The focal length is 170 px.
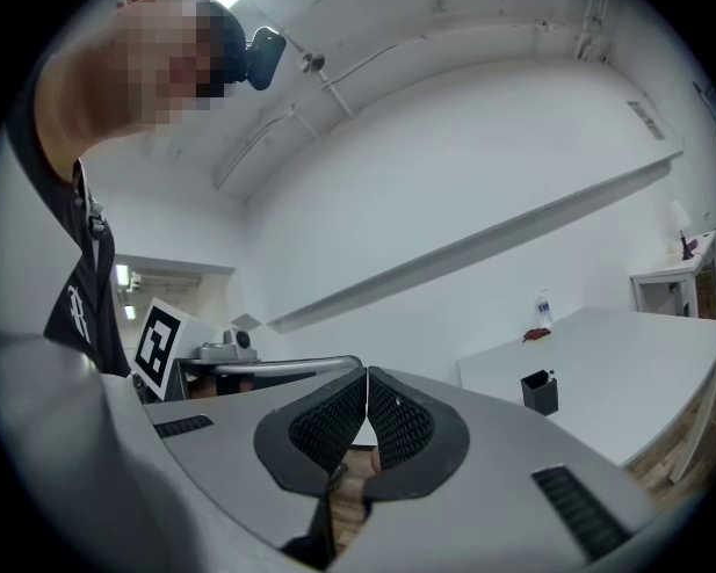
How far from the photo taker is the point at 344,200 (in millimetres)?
1116

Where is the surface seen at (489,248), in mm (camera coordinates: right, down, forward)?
(759, -216, 859)

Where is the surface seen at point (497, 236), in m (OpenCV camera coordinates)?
(0.811, -0.292, 0.835)

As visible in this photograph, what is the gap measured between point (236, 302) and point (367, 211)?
4.550 feet

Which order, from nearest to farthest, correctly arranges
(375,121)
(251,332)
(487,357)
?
(487,357), (375,121), (251,332)

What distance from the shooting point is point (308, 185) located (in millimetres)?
1275

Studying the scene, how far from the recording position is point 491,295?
858 mm

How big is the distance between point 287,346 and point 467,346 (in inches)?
55.82

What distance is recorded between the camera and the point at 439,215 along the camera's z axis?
33.61 inches

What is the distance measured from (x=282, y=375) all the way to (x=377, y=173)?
122.2 cm

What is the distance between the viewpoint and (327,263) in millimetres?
1152

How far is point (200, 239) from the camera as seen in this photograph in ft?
3.932

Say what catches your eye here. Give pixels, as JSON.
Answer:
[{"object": "pen holder", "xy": [540, 392]}]

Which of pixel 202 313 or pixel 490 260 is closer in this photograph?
pixel 490 260

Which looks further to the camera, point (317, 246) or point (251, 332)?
point (251, 332)

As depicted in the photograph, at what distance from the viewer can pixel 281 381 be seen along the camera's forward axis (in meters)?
0.108

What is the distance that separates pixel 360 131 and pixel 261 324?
1.813 metres

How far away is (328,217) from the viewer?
45.85 inches
